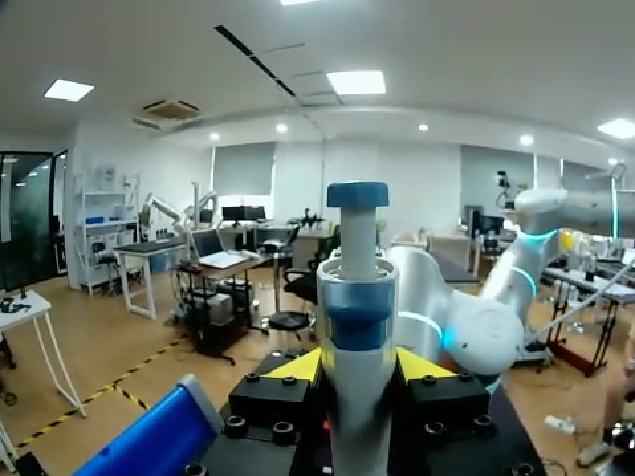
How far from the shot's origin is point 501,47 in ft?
5.003

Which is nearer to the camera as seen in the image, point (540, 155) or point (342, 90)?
point (342, 90)

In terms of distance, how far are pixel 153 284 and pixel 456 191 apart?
5.562 meters

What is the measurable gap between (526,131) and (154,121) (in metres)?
5.837

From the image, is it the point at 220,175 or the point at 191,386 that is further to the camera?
the point at 220,175

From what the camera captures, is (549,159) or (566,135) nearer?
(566,135)

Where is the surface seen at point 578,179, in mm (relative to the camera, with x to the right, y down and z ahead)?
(5412, -1318, 3921)

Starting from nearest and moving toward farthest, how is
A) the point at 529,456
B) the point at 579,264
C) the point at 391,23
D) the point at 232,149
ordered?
the point at 529,456 < the point at 391,23 < the point at 579,264 < the point at 232,149

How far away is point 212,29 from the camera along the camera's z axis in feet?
5.483

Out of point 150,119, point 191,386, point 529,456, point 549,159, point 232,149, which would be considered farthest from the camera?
point 232,149

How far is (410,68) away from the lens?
2.313 m

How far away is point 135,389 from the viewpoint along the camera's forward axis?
1.463 meters

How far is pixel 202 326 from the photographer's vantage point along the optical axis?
2312 mm

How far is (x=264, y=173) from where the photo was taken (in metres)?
5.817

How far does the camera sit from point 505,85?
2.166 m

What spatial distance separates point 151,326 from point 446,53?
12.585ft

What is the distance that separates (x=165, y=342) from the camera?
7.162ft

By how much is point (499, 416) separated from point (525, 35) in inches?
93.57

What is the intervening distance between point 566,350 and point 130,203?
6.220 m

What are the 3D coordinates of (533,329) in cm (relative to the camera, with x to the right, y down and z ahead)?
(233.3, 101.3, 229.6)

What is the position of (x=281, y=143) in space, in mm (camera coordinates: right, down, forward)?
(-784, -1960, 5648)

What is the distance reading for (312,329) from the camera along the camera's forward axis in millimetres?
2561

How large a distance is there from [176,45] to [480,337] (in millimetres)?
2772
